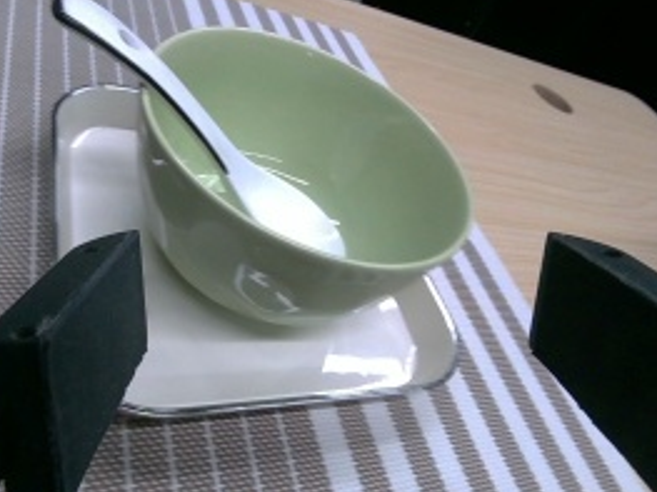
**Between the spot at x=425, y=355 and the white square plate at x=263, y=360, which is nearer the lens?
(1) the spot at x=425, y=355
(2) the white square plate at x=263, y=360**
(2)

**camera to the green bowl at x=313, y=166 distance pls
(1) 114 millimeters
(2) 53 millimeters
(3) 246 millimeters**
(3)

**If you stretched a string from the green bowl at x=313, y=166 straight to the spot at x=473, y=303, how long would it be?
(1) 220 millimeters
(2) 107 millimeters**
(2)

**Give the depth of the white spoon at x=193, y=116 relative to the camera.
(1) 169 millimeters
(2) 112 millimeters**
(1)

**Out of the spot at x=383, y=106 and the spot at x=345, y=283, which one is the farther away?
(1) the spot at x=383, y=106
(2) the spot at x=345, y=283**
(1)

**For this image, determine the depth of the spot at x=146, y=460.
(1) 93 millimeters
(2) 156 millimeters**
(2)

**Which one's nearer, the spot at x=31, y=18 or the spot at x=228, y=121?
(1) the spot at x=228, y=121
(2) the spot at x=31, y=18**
(1)

